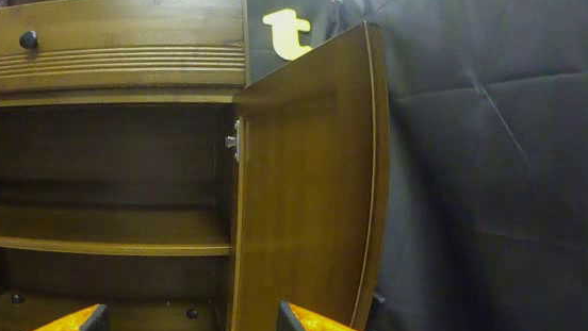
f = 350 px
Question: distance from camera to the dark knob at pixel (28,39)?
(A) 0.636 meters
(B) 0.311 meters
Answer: B

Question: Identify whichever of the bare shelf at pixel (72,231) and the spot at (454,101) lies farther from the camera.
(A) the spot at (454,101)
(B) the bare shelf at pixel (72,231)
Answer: A

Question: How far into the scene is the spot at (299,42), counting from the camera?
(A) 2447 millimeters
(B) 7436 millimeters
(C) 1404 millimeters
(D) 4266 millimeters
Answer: C

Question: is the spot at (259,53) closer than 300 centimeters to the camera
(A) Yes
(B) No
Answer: A

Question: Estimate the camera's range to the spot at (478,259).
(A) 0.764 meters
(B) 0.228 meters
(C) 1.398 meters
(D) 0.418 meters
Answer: A

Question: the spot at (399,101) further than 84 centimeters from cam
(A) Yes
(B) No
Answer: A

